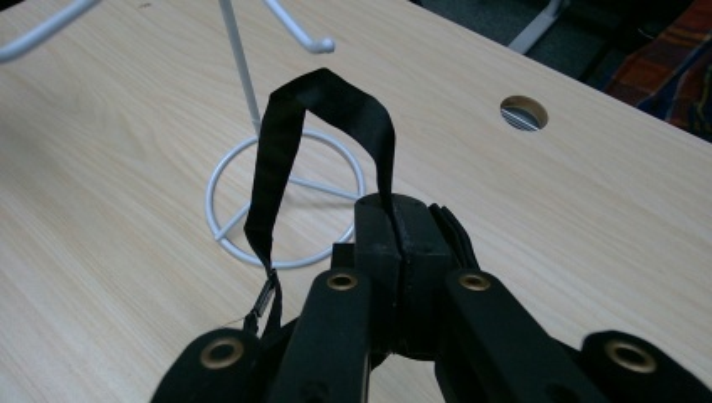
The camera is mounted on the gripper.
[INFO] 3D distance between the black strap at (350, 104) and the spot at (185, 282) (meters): 0.238
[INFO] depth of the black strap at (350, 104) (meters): 0.092
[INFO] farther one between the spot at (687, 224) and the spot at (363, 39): spot at (363, 39)
